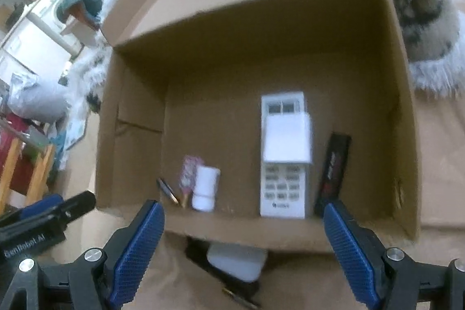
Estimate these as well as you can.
what's the camera-frame offset from the white charger near (x=287, y=138) to the pen near (x=168, y=190) (left/right, up/down, forward/back)? Report lengths in m. left 0.131 m, then down 0.064 m, then forward 0.089 m
Given a maximum jaw aperture of 0.02 m, is the white charger too wide to be grasped between the jaws? yep
